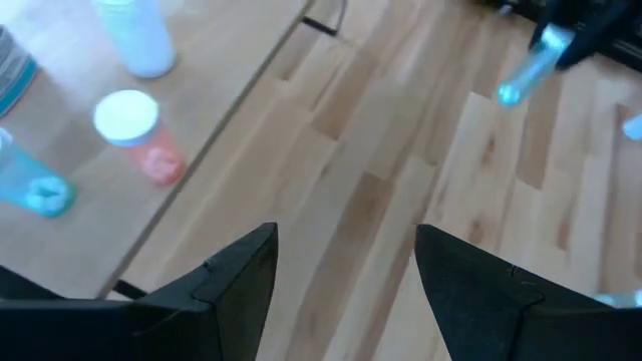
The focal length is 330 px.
The distance from the camera to the spot at pixel (x=56, y=27) is 22.6cm.
Seen from the camera, the spot at pixel (x=346, y=199) lies further off than the spot at pixel (x=40, y=145) by about 17.9cm.
Relative to the spot at pixel (x=298, y=269), the spot at pixel (x=337, y=82) is further back by 9.3cm.
The spot at pixel (x=48, y=237) sits 17.9cm from the camera.
The spot at pixel (x=224, y=186) lies at roughly 35.8cm from the camera.
Taking depth into account, the spot at pixel (x=48, y=237) and the spot at pixel (x=337, y=82) are 34.6cm apart.
From the spot at pixel (x=298, y=269) to the spot at pixel (x=56, y=27) it is 28.0cm.
